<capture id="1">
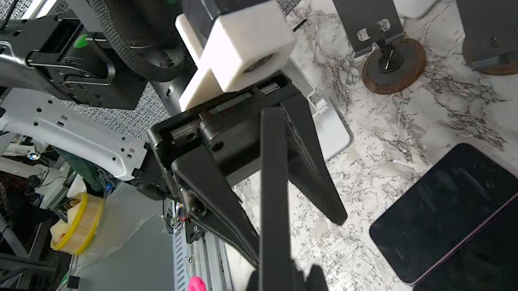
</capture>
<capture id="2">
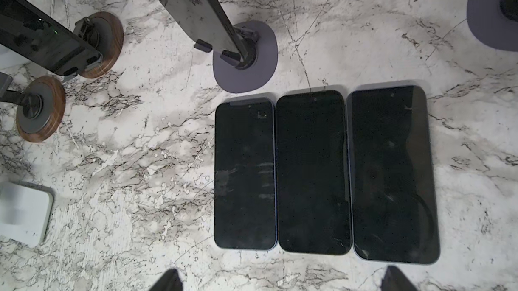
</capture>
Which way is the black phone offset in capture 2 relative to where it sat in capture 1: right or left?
left
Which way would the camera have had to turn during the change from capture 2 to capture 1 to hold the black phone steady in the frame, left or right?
right
